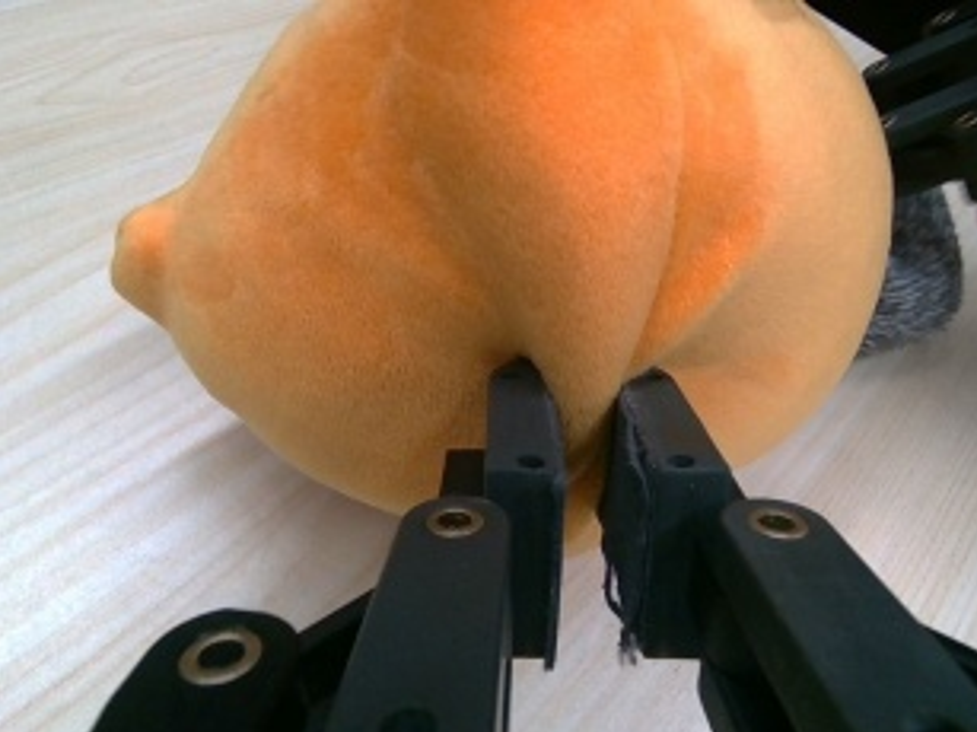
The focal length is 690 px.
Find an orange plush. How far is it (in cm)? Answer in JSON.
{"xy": [555, 183], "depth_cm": 8.0}
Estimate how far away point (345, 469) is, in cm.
11.2
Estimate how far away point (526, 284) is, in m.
0.087
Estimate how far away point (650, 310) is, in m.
0.094
